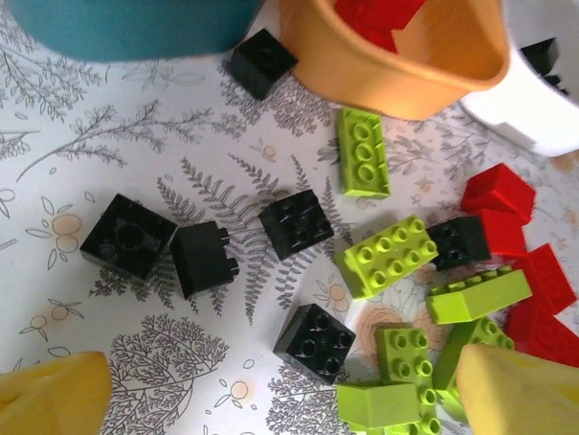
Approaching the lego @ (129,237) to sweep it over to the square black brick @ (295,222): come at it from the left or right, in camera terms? Left
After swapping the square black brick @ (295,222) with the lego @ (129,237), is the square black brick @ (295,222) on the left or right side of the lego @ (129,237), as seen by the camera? Left
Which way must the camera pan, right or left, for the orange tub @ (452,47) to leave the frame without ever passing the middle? Left
